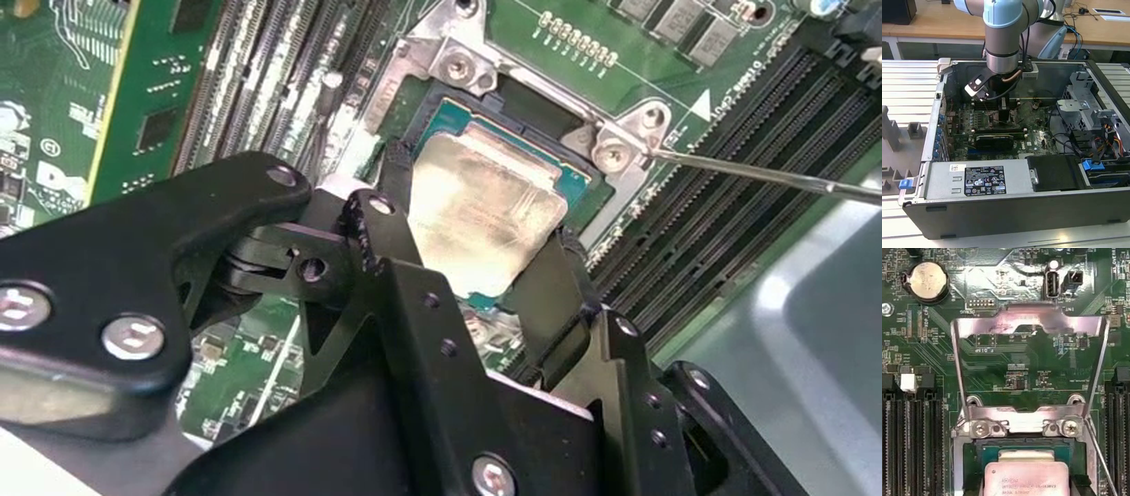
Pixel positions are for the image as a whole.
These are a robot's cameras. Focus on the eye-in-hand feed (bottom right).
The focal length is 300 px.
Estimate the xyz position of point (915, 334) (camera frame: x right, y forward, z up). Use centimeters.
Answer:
(-4.9, 16.4, 2.1)

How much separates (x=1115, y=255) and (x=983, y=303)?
0.254ft

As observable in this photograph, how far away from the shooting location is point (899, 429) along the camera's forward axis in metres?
0.160

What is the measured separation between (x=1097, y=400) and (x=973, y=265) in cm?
10.0

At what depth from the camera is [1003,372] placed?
6.43 inches

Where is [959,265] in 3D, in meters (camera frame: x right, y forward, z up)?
(-0.026, 0.165, 0.058)

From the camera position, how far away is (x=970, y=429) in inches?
6.21

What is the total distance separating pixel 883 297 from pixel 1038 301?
85mm

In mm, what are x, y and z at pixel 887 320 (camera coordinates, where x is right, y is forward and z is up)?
(-64, 164, 28)

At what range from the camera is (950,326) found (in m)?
0.160

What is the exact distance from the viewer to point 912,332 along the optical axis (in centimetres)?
16.4

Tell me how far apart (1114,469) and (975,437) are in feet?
0.248

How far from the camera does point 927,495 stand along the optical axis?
16.0 centimetres

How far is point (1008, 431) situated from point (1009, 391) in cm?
2.1

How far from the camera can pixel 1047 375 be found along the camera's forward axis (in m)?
0.163

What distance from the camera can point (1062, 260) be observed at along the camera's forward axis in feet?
0.542

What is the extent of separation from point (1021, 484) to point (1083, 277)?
0.376 feet

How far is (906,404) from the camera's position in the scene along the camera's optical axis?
0.521 ft
